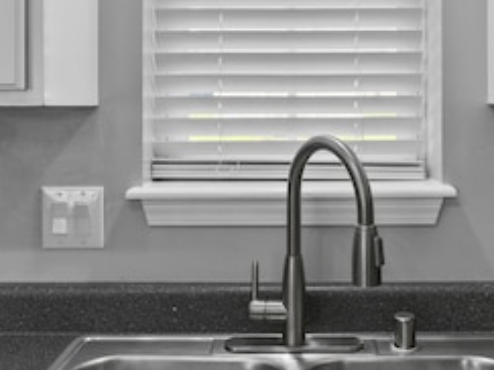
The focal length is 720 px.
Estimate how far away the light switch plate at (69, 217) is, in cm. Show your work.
Endpoints: (41, 217), (104, 217)
Physical span ≈ 12.5 cm
Span in pixels = 104 − 41 = 63 px
Distance from the camera = focal length × physical span ÷ span in pixels = 720 × 12.5 ÷ 63 = 142.9 cm
